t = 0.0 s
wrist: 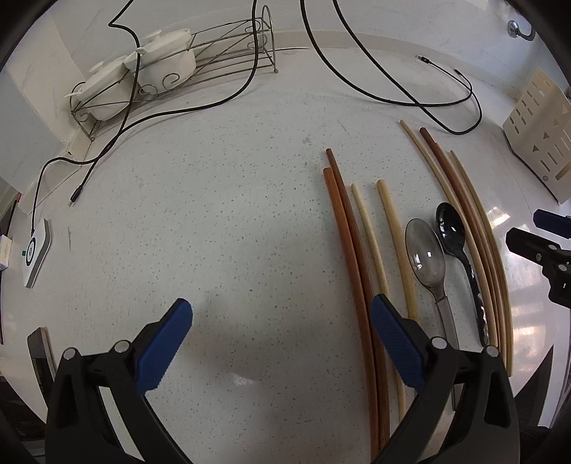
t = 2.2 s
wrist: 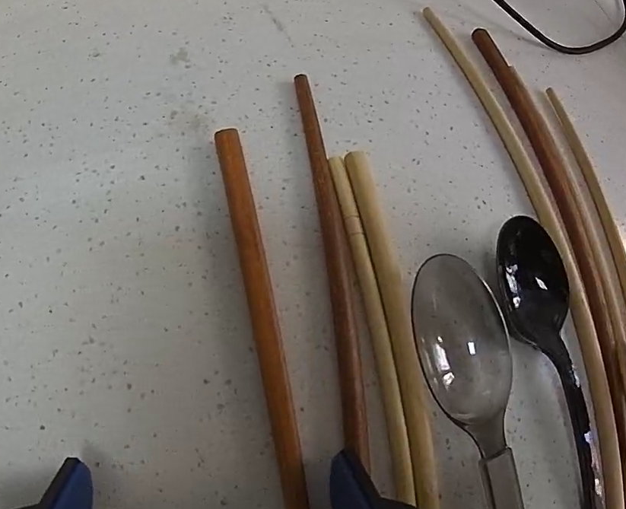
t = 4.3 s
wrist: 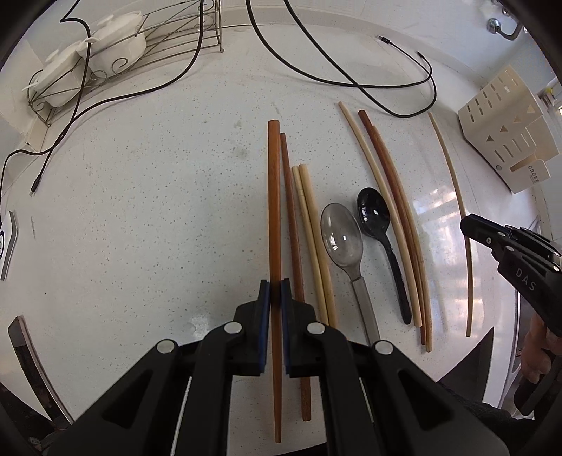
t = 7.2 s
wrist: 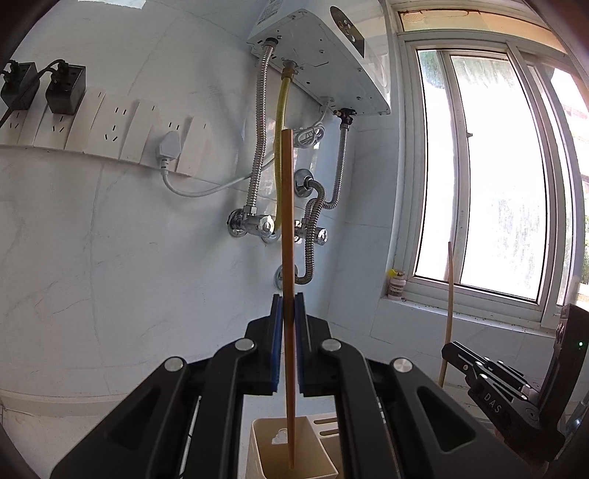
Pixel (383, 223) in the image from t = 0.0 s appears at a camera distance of 150 millimeters.
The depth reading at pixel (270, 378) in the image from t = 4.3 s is 141 millimeters.
